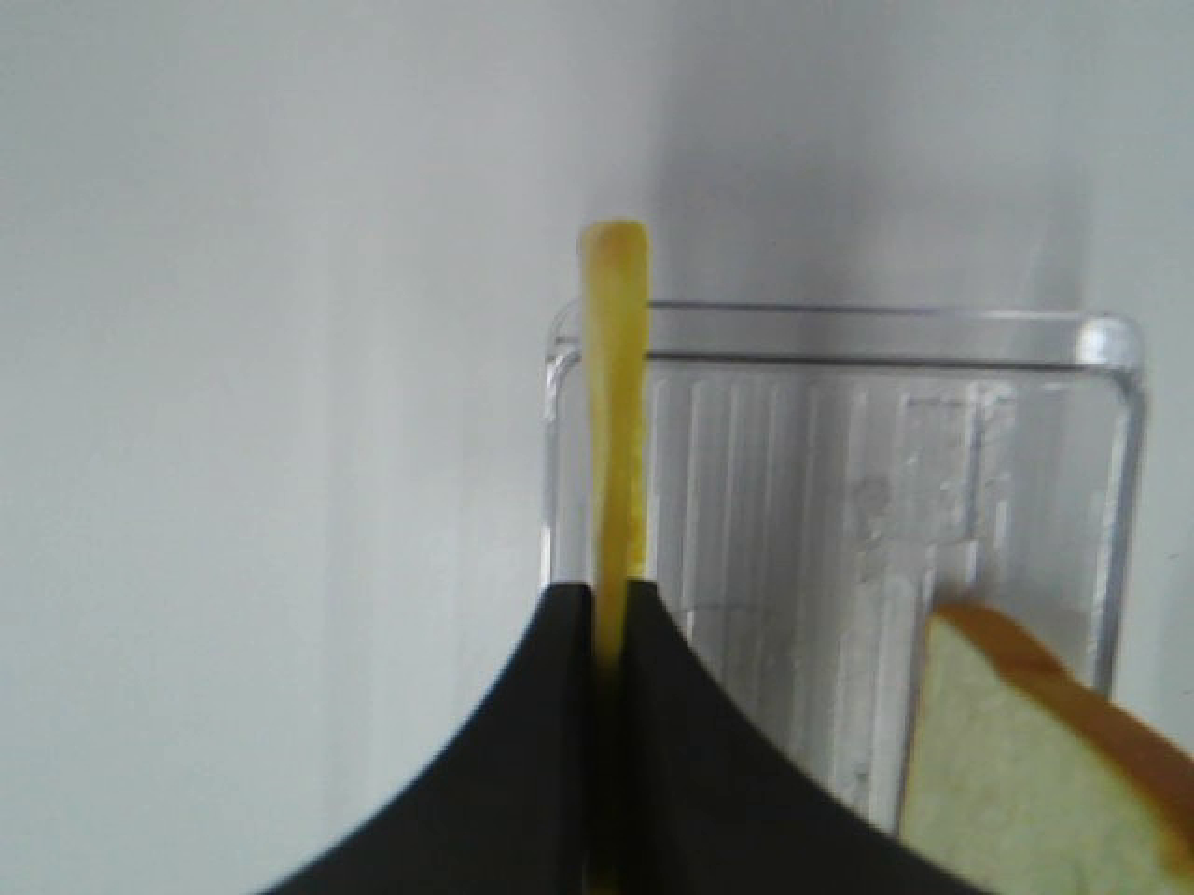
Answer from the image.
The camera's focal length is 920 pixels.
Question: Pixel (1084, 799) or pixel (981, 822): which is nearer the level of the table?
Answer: pixel (981, 822)

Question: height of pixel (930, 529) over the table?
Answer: roughly 0.0cm

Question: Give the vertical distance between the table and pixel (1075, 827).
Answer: roughly 7.8cm

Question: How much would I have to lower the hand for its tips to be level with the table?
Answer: roughly 14.1cm

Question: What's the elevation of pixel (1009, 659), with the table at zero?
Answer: roughly 3.8cm

